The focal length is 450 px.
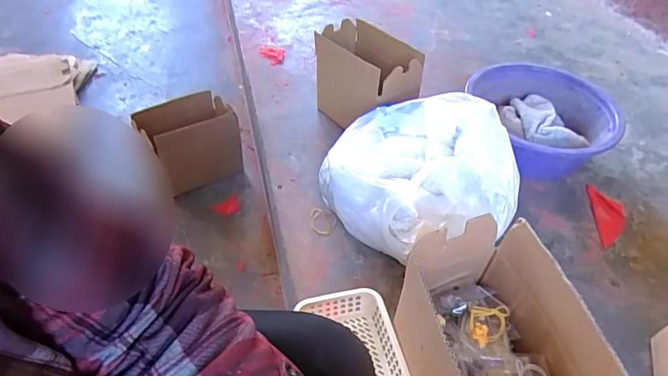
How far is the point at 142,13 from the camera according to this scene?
1.843 metres

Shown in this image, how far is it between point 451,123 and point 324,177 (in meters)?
0.237

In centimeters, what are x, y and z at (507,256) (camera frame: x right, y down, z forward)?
(21.6, 8.6, 55.8)

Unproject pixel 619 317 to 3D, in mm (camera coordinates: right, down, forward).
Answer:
(433, 197, 682)

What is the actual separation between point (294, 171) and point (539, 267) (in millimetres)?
521

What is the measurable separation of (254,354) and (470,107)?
21.12 inches

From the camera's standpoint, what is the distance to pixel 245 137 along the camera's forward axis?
1.296m

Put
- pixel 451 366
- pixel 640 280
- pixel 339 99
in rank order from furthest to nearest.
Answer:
pixel 339 99 > pixel 640 280 > pixel 451 366

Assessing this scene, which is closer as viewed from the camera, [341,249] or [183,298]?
[183,298]

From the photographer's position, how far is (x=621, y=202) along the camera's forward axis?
0.841 metres

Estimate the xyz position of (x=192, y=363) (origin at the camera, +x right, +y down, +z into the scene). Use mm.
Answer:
(-90, 112, 285)

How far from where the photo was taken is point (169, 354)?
0.930ft

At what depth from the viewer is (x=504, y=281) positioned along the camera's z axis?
0.576 m

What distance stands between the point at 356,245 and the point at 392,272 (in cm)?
7.8

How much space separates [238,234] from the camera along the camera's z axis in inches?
40.17

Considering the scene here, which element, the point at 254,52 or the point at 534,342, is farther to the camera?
the point at 254,52

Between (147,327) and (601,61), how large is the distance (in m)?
1.300

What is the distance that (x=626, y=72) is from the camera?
1149mm

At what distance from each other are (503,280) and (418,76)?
0.425 meters

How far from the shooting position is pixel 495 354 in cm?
51.7

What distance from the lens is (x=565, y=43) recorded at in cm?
128.7

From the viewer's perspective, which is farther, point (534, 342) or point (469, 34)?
point (469, 34)

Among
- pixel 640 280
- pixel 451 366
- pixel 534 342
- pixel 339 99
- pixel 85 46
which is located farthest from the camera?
pixel 85 46
